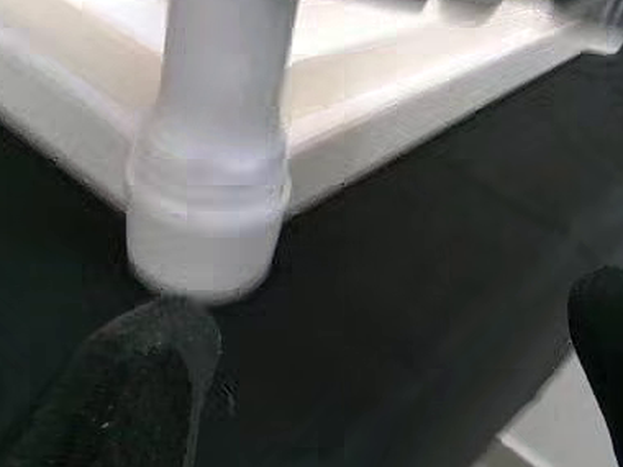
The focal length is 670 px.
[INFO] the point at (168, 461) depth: 3 inches.
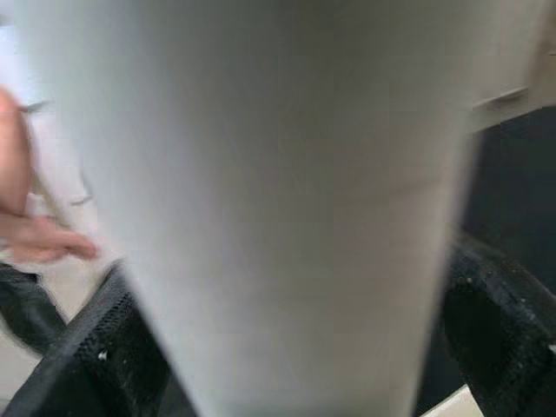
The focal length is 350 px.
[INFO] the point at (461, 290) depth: 3 inches.
